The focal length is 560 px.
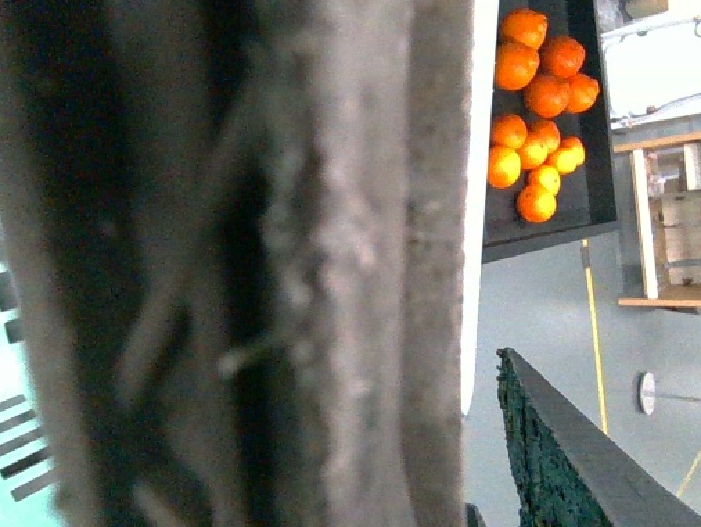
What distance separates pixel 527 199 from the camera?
94.1 cm

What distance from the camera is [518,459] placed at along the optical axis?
8.7cm

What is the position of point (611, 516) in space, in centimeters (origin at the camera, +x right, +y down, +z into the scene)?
(3.0, 2.9, 6.3)

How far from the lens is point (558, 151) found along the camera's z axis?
965 mm

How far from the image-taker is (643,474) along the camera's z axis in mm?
68

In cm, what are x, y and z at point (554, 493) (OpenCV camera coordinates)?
(2.8, 3.2, 7.5)

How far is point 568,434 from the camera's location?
2.96 inches

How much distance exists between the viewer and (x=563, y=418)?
0.079 meters

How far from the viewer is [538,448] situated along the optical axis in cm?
8.0

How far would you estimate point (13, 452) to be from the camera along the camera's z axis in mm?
269

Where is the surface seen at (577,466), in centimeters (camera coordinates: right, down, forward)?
(2.9, 2.6, 6.9)

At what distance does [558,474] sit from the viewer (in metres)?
0.074
